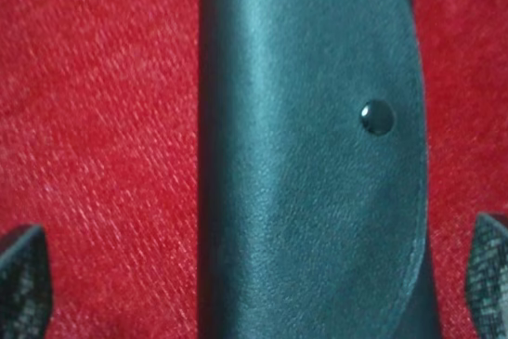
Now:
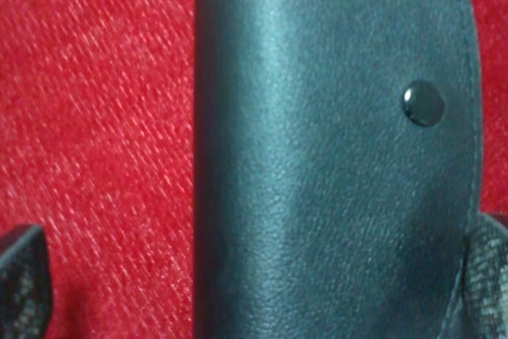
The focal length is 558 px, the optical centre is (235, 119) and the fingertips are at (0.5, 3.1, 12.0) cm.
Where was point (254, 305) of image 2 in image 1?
[244, 271]
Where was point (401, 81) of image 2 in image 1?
[360, 100]
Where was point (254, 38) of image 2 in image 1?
[245, 67]
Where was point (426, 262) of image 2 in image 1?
[382, 241]
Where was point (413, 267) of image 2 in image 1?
[371, 244]
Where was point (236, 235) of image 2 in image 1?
[230, 219]
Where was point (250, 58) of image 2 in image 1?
[242, 82]
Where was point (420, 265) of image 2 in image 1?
[376, 243]
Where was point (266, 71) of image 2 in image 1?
[254, 93]
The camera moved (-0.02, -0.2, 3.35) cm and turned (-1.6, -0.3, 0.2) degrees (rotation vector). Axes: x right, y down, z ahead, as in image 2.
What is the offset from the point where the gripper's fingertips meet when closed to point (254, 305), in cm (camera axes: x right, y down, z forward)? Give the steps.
Match in image 1: (244, 271)
Lens distortion: small
With the camera's turn undone = (244, 271) rotated by (1.6, 0.3, -0.2) degrees = (247, 254)
Shift in y = 254 - 305 = -51 px
Pixels from centre = 254 - 119 = 135 px
Depth = (focal length × move down - pixels from centre × move ahead) / shift = (558 × (-0.2) - 135 × 3.35) / (-51) = (-111.6 - 452.25) / (-51) = -563.85 / (-51) = 11.1 cm
Right of the camera = (x - centre x) × depth / focal length = (254 - 235) × 11.1 / 558 = 0.4 cm
Down from the camera = (y - centre y) × depth / focal length = (305 - 119) × 11.1 / 558 = 3.7 cm
From the fingertips = (right, down, depth) - fingertips = (0.4, 3.7, 11.1) - (0.5, 3.1, 12.0) = (-0.1, 0.6, -0.9) cm
Between the fingers? yes
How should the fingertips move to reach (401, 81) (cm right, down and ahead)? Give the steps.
Match in image 1: (360, 100)
Lens distortion: small
With the camera's turn undone = (360, 100) rotated by (1.6, 0.3, -0.2) degrees = (363, 84)
Shift in x = 363 - 401 = -38 px
Pixels from centre = 363 - 235 = 128 px
Depth = (focal length × move right - pixels from centre × move ahead) / shift = (558 × (-0.02) - 128 × 3.35) / (-38) = (-11.16 - 428.8) / (-38) = -439.96 / (-38) = 11.6 cm
Right of the camera = (x - centre x) × depth / focal length = (401 - 235) × 11.6 / 558 = 3.5 cm
Down from the camera = (y - centre y) × depth / focal length = (81 - 119) × 11.6 / 558 = -0.8 cm
From the fingertips = (right, down, depth) - fingertips = (3.5, -0.8, 11.6) - (0.5, 3.1, 12.0) = (3.0, -3.9, -0.4) cm
Between the fingers? no
